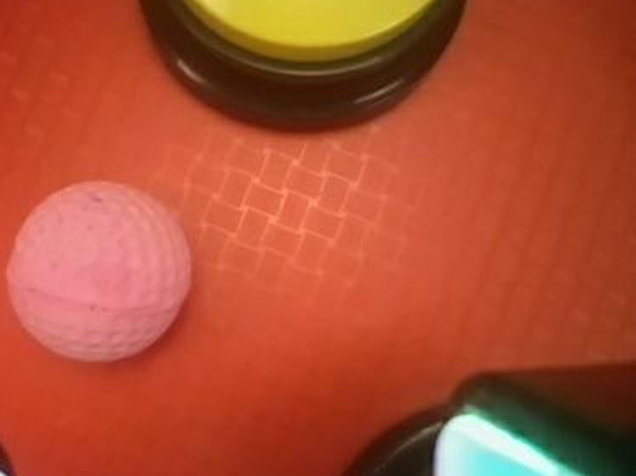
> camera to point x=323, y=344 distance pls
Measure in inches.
Around 5.8 inches.
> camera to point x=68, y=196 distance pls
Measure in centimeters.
About 11.3 centimeters from the camera.
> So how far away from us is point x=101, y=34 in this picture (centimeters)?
Somewhere near 14.8 centimeters.
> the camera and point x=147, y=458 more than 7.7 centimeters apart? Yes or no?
Yes.
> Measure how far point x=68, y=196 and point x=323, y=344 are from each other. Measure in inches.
The distance is about 2.9 inches.
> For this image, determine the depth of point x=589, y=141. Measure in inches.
It's roughly 6.4 inches from the lens.
